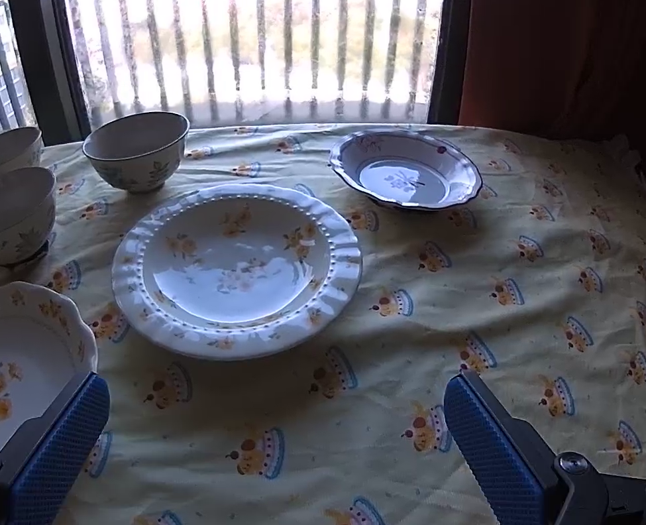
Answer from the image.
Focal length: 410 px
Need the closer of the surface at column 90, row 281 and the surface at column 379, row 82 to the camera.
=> The surface at column 90, row 281.
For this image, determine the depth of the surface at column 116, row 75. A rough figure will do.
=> 0.67 m.
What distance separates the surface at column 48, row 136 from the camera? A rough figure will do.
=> 0.63 m.
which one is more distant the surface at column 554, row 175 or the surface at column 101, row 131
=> The surface at column 554, row 175.
